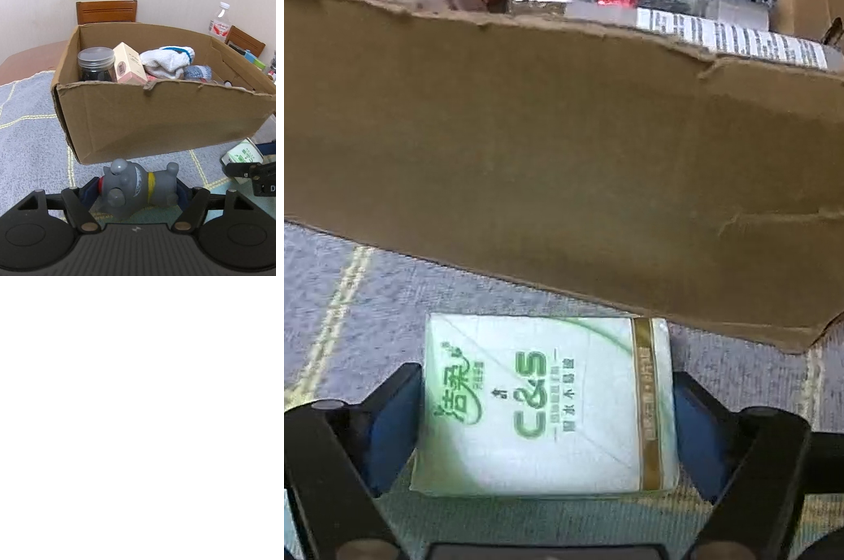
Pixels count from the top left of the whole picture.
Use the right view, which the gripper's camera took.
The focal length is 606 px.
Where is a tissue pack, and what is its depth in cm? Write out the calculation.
Pixel: (548, 407)
Edge pixels: (544, 317), (544, 496)
Apparent size = 496 - 317 = 179 px
Physical size: about 4.1 cm
Depth = focal length * physical size / apparent size = 606 * 4.1 / 179 = 13.9 cm
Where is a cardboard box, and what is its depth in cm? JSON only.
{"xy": [487, 155], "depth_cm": 13.3}
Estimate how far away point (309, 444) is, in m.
0.081
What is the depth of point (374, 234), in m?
0.184
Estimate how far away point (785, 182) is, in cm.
11.4
